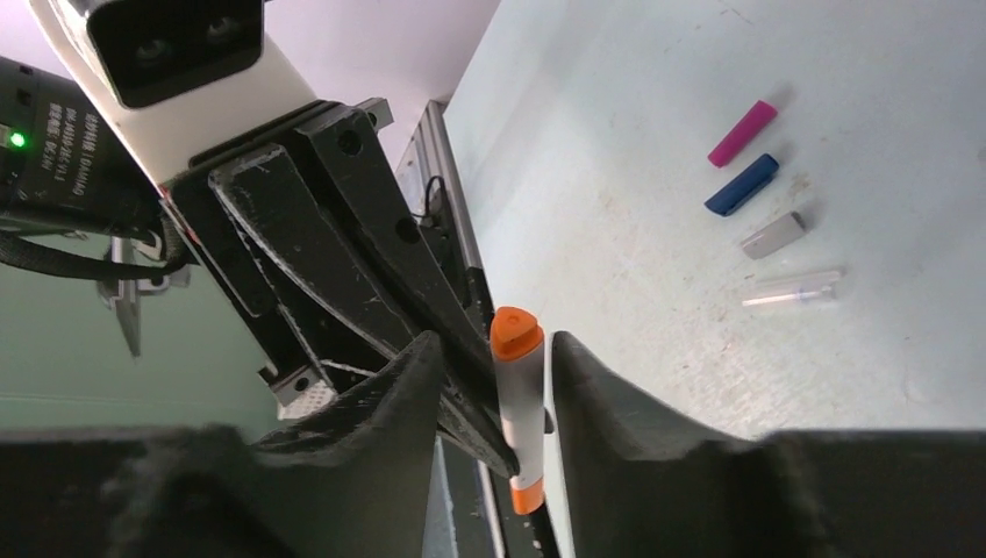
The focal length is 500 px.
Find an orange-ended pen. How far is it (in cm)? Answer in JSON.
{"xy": [515, 330], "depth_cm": 11.4}
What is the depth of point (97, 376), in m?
1.442
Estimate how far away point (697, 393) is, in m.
0.281
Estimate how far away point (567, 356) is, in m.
0.116
